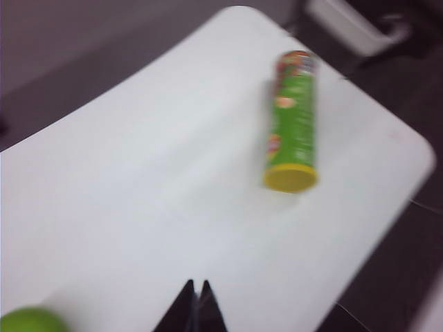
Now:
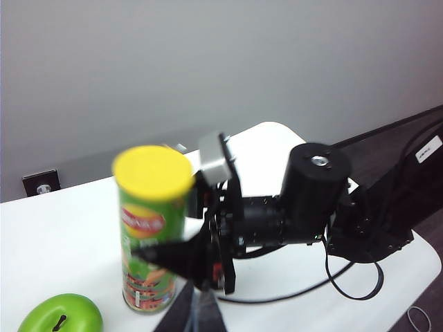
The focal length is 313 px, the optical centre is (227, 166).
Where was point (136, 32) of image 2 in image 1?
out of view
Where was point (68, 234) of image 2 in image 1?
[7, 219]
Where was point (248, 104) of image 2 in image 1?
out of view
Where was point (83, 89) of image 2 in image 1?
out of view
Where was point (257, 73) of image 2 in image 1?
out of view
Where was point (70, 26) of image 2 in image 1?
out of view
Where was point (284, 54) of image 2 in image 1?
out of view
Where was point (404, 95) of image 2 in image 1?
out of view
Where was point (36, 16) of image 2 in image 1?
out of view
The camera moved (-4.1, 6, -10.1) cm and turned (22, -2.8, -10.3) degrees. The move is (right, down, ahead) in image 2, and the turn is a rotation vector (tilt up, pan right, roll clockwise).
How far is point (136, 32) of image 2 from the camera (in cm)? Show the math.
Same point in image 1: out of view, so can't triangulate
Depth ≈ 75.0 cm
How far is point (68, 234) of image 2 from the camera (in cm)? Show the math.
Same point in image 1: (7, 219)
Lens distortion: small
With the camera's turn undone = (7, 219) rotated by (-22, 2.8, 10.3) degrees = (-14, 307)
Shift in x = -14 - 68 = -82 px
Pixels from centre = -14 - 227 = -241 px
Depth = (focal length * move right - pixels from centre * move ahead) / shift = (313 * (-4.1) - (-241) * (-10.1)) / (-82) = (-1283.3 - 2434.1) / (-82) = -3717.4 / (-82) = 45.3 cm
